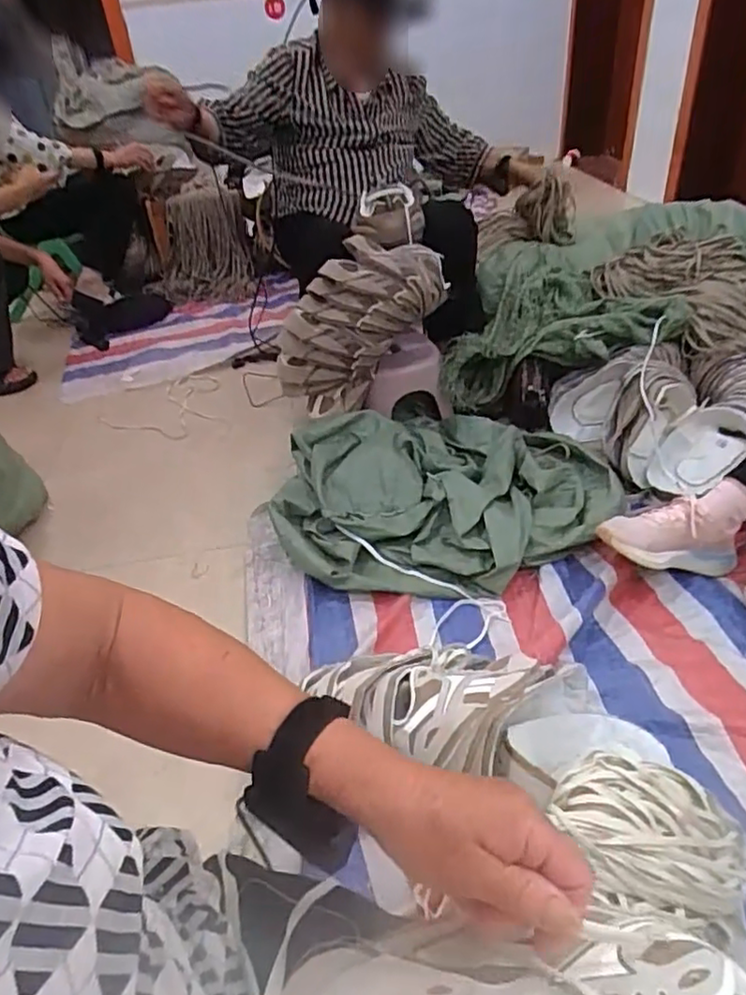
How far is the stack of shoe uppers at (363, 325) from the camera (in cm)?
135.2
